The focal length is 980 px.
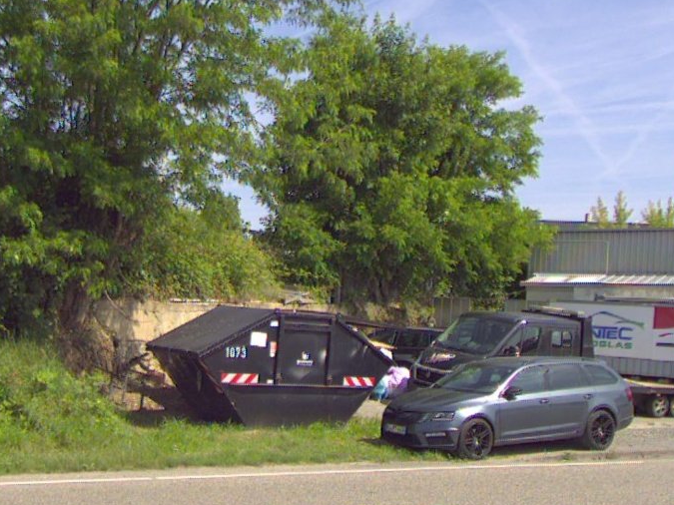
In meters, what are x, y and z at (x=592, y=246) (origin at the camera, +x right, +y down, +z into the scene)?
(9.10, -0.13, 38.37)

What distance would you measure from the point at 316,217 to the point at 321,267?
145cm

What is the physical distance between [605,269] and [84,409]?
26.7 metres

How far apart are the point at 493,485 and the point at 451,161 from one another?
970 inches

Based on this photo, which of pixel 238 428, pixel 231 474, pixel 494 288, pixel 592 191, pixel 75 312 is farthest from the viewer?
pixel 592 191

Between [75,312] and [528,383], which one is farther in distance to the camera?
[75,312]

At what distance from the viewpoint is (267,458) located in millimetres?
13010

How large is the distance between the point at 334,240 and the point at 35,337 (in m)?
14.3

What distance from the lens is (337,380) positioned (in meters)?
17.5

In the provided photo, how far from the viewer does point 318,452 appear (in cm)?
1374

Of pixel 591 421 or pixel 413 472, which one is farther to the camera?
pixel 591 421

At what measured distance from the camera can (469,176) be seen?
110 feet

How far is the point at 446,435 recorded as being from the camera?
15574mm

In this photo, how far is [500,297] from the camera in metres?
32.9

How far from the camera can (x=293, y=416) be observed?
16.9m

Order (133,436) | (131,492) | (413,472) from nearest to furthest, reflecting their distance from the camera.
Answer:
1. (131,492)
2. (413,472)
3. (133,436)

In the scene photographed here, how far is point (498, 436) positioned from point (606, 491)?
5.51 meters

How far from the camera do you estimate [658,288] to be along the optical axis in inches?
1293

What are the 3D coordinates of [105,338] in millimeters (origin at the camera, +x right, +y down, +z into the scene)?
(-4578, 1622, 19002)

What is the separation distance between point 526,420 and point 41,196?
907cm

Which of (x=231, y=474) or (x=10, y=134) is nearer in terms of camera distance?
(x=231, y=474)

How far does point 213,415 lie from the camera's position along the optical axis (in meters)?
16.1

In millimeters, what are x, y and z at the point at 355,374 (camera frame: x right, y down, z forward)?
(308, 2107, 17773)
